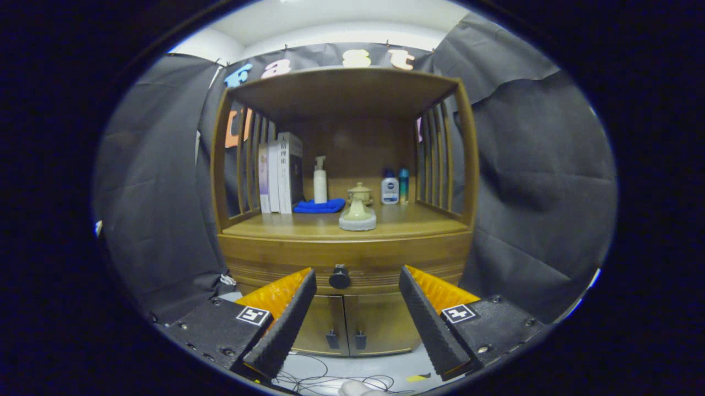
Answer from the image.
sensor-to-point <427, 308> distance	7.7 centimetres.
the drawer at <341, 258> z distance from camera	29.7 centimetres.
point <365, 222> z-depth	32.4 centimetres.
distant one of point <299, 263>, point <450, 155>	Point <450, 155>.
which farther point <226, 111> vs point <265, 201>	Point <265, 201>.
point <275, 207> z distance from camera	47.5 centimetres.
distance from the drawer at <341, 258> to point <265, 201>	31.8 centimetres.
